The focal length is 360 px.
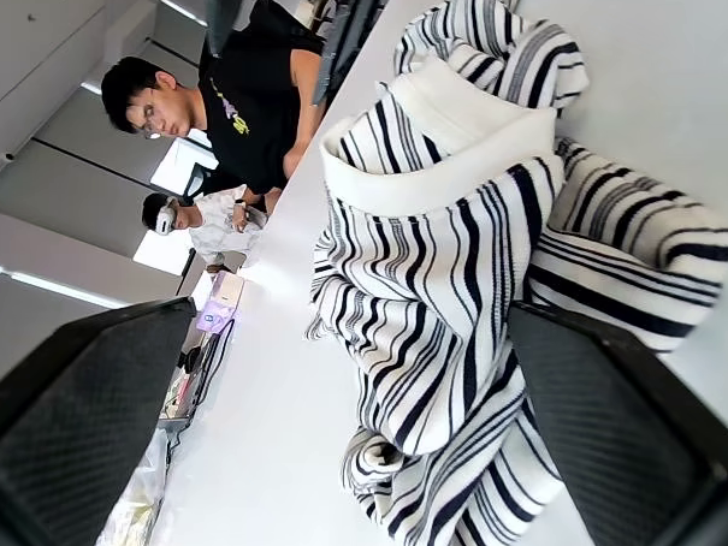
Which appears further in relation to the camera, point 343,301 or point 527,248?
point 343,301

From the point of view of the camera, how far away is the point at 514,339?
0.090 m

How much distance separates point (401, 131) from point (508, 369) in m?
0.099

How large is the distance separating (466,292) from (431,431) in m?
0.048

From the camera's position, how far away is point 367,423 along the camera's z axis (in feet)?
0.474

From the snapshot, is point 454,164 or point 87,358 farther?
point 454,164

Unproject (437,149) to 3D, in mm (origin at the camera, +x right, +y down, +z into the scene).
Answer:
(27, -46, 140)

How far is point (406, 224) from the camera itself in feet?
0.462

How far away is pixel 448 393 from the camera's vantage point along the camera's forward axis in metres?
0.119

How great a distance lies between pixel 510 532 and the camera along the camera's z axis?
11.2 cm

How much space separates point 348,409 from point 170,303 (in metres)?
0.170

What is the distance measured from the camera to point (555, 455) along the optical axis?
75 mm

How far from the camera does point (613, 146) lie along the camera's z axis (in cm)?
15.1

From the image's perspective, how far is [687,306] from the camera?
0.306ft

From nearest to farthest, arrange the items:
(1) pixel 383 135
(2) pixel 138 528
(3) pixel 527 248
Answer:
(3) pixel 527 248
(1) pixel 383 135
(2) pixel 138 528

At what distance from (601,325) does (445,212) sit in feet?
0.225

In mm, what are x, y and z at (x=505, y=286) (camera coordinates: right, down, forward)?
(44, 4, 113)

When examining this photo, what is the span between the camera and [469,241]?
120 mm

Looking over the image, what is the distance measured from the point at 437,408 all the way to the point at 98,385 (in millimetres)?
95

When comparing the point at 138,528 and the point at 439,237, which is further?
the point at 138,528

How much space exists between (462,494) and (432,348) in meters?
0.048

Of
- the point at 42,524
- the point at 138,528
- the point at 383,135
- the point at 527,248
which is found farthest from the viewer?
the point at 138,528

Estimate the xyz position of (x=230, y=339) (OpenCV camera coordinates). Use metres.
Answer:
(-0.274, 0.137, 0.735)
